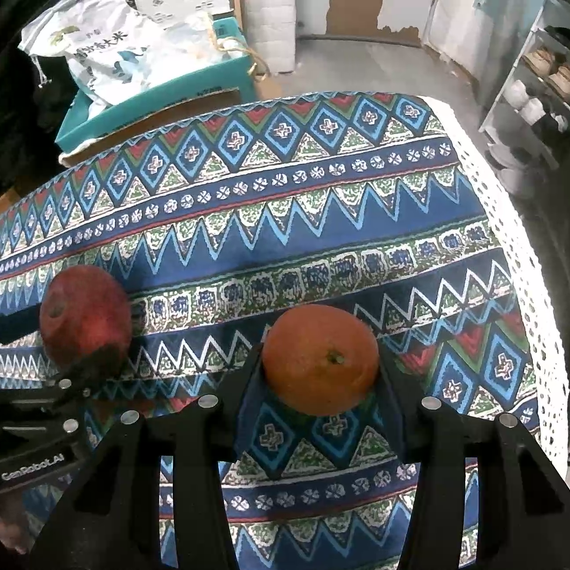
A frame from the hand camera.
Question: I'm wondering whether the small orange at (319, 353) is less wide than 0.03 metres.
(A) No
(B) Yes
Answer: A

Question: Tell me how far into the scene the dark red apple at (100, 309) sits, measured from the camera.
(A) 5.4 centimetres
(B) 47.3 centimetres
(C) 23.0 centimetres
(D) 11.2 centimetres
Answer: D

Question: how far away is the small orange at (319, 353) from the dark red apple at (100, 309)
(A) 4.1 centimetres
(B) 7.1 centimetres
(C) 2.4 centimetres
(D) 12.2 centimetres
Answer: D

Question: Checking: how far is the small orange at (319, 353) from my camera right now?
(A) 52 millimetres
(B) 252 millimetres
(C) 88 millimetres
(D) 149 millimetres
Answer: C

